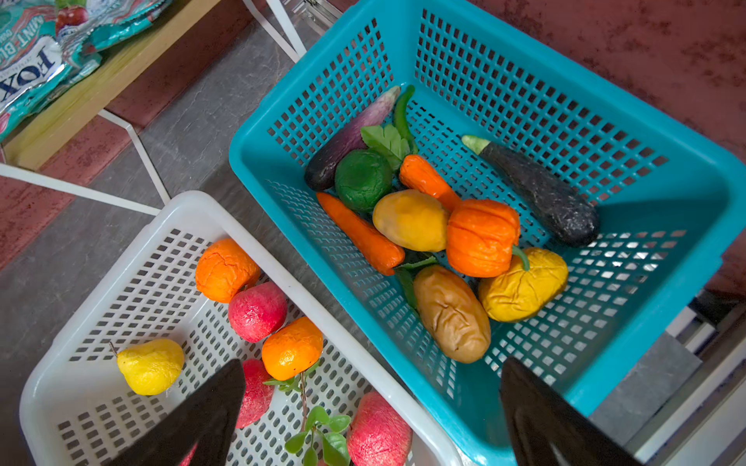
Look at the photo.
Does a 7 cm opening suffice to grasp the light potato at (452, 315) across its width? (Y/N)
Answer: Y
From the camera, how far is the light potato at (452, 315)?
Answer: It's 9 in away.
